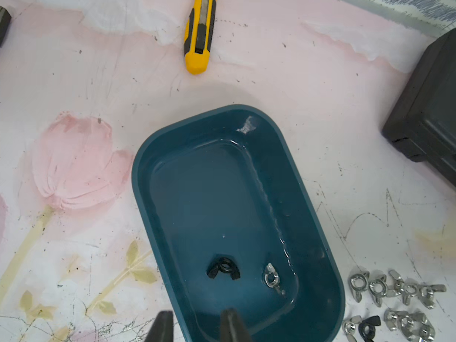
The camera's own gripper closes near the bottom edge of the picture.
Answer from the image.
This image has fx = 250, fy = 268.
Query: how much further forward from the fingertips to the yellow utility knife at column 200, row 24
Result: 313 millimetres.
